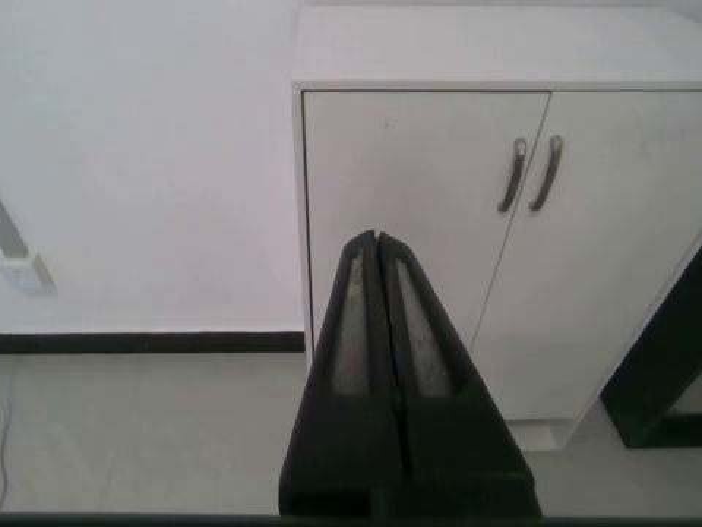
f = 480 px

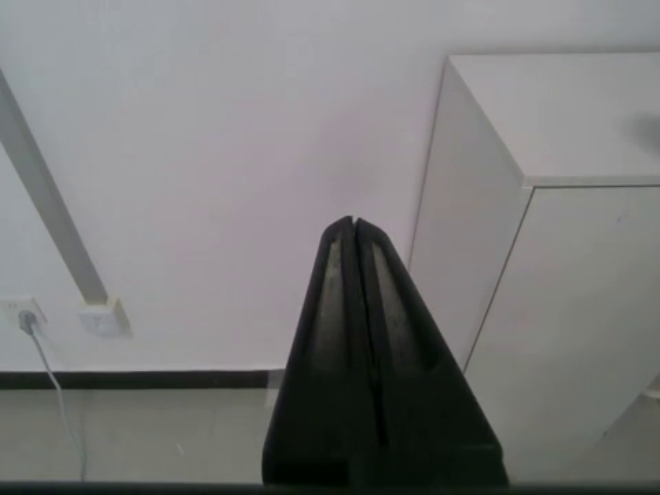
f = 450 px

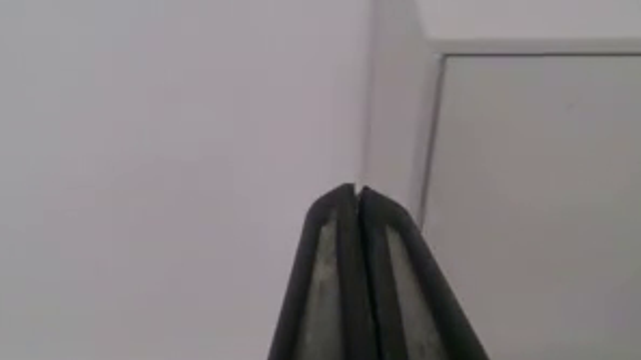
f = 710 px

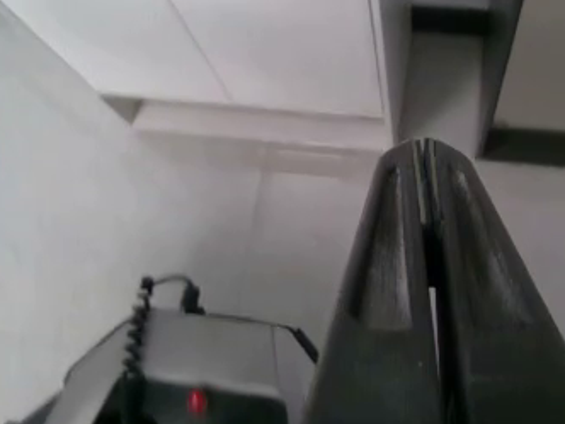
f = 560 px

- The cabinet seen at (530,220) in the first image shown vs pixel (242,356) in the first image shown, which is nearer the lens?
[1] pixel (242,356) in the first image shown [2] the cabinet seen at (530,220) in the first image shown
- [2]
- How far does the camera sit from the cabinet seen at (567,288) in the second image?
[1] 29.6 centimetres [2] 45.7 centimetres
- [2]
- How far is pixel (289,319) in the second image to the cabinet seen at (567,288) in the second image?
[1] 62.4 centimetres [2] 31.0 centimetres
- [1]
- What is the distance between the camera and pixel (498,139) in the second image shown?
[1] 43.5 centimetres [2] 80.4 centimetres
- [1]
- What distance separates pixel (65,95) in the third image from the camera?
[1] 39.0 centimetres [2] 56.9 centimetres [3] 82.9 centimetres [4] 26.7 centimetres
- [3]
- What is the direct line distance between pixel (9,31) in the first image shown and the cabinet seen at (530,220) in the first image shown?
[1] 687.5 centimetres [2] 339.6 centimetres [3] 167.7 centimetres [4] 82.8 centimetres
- [4]
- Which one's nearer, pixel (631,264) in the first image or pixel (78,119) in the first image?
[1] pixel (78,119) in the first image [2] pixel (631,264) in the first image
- [2]
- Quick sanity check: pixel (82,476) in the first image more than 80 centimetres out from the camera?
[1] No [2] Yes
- [2]
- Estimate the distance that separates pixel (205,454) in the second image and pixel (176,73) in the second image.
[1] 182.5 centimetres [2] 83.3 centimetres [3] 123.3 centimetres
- [2]
